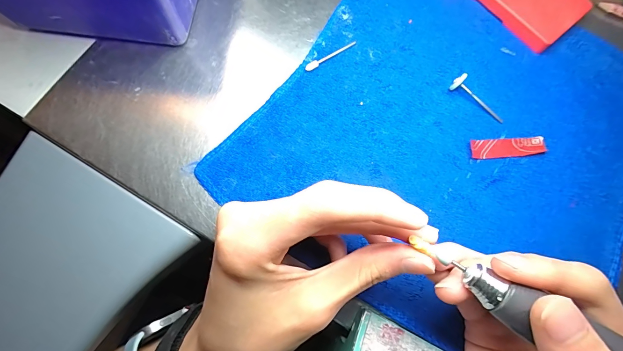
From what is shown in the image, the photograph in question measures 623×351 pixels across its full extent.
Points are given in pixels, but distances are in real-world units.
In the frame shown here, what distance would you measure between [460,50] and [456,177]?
0.353ft

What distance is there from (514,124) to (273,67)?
190mm

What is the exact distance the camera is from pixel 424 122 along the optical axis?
9.21 inches

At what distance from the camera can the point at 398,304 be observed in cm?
20.3

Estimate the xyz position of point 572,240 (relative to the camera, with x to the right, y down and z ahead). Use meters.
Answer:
(0.181, 0.045, 0.214)

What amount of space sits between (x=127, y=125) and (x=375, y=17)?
0.699ft

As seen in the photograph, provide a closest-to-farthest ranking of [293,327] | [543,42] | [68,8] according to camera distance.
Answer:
[293,327] → [68,8] → [543,42]

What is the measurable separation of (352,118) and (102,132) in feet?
0.61

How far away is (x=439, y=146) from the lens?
0.23m

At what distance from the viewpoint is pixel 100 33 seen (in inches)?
9.33

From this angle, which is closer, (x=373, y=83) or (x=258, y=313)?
(x=258, y=313)

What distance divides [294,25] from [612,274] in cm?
29.0

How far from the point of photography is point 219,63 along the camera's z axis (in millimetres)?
244

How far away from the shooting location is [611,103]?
24.3 centimetres

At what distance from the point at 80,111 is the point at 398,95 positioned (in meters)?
0.24

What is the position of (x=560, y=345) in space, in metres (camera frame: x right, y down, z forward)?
(0.091, 0.063, 0.114)

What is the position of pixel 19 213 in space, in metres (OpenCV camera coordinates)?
(-0.238, 0.031, 0.252)

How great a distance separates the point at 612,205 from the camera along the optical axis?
0.22 metres

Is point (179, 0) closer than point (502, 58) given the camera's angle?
Yes

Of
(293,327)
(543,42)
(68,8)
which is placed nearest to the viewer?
(293,327)

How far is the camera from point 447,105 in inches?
9.37

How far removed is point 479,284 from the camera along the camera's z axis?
0.14 m

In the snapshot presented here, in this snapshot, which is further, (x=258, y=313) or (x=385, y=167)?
(x=385, y=167)
